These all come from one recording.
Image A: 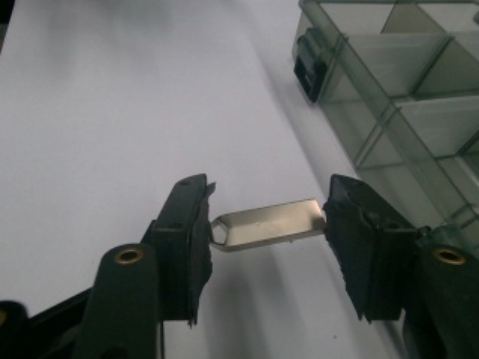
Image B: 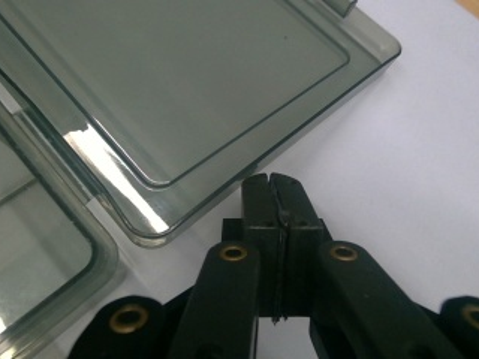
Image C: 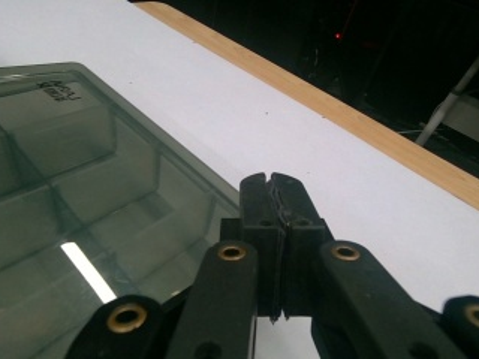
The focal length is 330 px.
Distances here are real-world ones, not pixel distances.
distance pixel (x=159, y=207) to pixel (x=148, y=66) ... 20.1 cm.
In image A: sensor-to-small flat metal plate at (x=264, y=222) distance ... 9.5 cm.
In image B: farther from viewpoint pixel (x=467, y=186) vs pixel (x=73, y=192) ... Pixel (x=467, y=186).
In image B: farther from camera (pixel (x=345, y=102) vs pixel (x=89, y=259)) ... Pixel (x=345, y=102).
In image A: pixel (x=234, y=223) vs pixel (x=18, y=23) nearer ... Pixel (x=234, y=223).
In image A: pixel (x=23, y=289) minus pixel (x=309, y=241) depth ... -2.3 cm.
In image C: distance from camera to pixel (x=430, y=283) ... 21.5 cm.
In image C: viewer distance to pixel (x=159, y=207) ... 21.2 cm.
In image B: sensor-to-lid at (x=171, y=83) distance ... 13.2 cm.
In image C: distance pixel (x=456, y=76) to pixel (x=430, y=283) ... 149.3 cm.
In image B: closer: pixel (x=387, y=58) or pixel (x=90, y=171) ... Pixel (x=90, y=171).
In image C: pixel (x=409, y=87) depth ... 164.6 cm.
